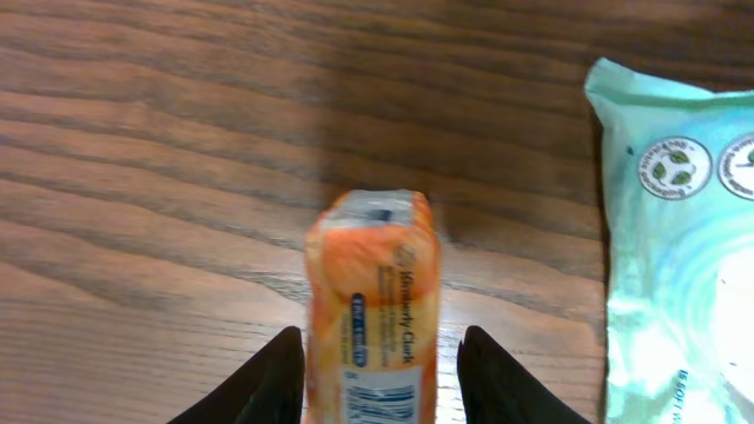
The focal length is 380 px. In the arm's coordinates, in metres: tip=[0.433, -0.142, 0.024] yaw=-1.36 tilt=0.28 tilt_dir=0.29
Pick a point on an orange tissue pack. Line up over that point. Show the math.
Orange tissue pack: at (375, 307)
Where the gripper would land: (375, 347)
Error right in the picture ≈ 0.001 m
Error up in the picture ≈ 0.019 m
Picture right, in the arm's axes = (cos(yaw), sin(yaw)) = (cos(-1.36), sin(-1.36)) = (0.209, -0.978)
Picture up, in the arm's axes = (-sin(yaw), cos(yaw)) = (0.978, 0.209)
Move = error right × picture right + error up × picture up = 0.001 × (0.209, -0.978) + 0.019 × (0.978, 0.209) = (0.019, 0.003) m
Target = tip + move = (0.433, -0.142) + (0.019, 0.003) = (0.452, -0.139) m
Length of the move = √(0.019² + 0.003²) = 0.019 m
Lined up before moving (within 0.02 m)? 0.019 < 0.02, so yes
